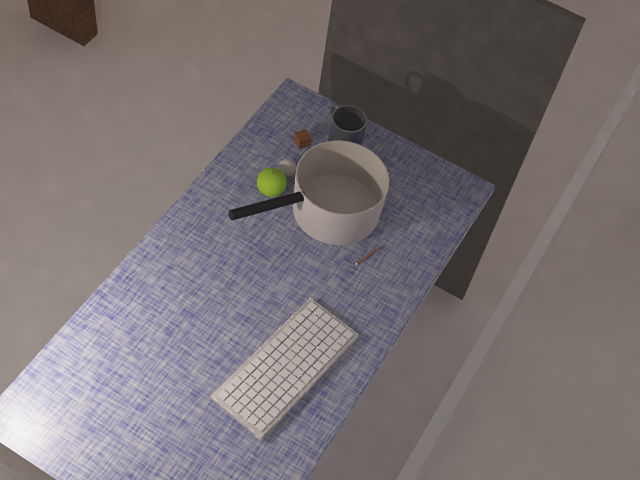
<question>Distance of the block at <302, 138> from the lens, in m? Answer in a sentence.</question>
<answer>Seen from the camera, the block at <302, 138> lies at a depth of 2.23 m.</answer>
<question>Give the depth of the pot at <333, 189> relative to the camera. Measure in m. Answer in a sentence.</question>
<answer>The distance between the lens and the pot at <333, 189> is 2.18 m.</answer>
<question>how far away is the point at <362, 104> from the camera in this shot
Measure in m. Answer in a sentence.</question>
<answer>The camera sees the point at <362, 104> at a depth of 2.63 m.</answer>
